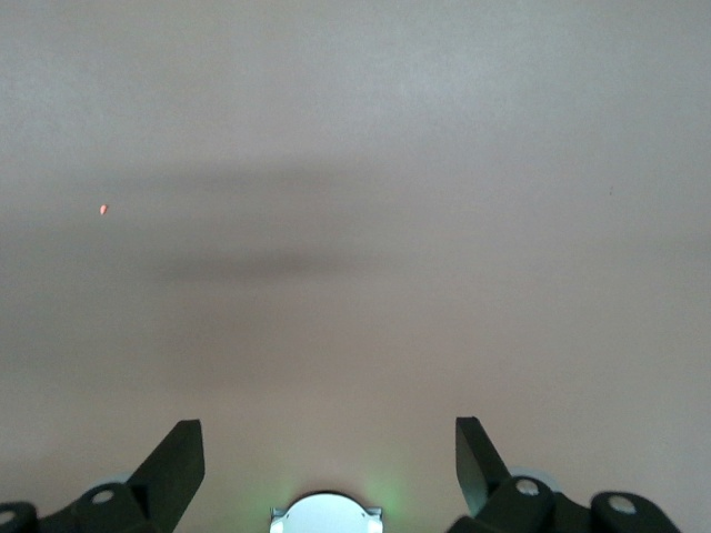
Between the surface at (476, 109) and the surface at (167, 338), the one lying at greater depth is the surface at (167, 338).
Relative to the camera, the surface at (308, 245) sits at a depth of 22 inches.
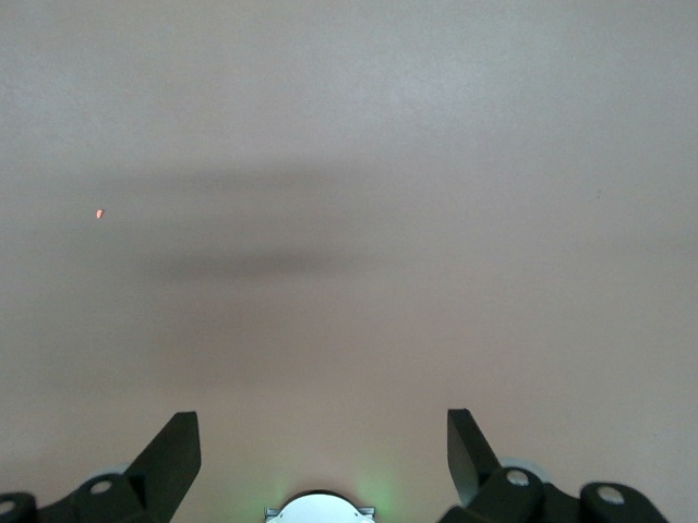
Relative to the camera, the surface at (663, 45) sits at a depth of 19 inches.
